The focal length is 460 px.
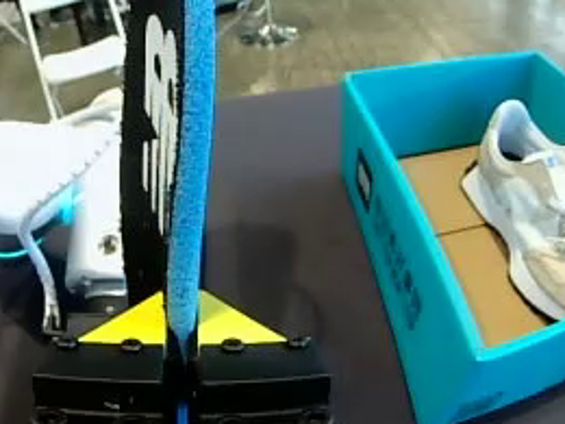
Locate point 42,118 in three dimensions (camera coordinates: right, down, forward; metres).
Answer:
(-1.363, -0.508, 2.316)

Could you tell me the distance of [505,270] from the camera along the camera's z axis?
0.47 m

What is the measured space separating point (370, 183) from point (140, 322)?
39.1cm

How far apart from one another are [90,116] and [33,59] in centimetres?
324.3

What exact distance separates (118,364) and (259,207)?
49.5 cm

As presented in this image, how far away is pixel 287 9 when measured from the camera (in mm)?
3216

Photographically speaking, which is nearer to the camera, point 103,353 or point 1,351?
point 103,353

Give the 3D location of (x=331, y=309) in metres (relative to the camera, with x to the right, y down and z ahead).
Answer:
(0.052, 0.100, 0.462)

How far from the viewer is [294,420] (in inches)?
3.14

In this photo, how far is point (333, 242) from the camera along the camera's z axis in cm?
52.7

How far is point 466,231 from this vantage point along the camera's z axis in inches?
20.27

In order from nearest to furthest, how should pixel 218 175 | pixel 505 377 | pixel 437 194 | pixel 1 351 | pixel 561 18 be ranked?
pixel 505 377 → pixel 1 351 → pixel 437 194 → pixel 218 175 → pixel 561 18

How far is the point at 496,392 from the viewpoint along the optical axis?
31.5 centimetres

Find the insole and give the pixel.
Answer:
[166,92]

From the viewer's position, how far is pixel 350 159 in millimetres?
537

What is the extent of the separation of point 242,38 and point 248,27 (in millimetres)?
163

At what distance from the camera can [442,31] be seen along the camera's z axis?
2.76m

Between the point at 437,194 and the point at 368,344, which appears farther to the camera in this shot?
the point at 437,194
